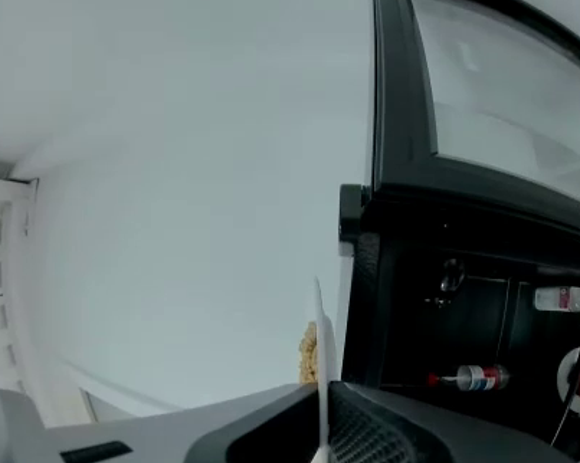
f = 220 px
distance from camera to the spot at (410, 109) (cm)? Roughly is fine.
11 centimeters.
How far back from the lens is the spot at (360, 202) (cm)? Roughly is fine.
13 centimeters.
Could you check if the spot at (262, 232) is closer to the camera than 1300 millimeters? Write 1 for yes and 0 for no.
1
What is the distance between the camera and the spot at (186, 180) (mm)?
619 millimeters.
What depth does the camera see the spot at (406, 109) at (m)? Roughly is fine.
0.11 meters.
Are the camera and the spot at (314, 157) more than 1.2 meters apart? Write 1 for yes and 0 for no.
0
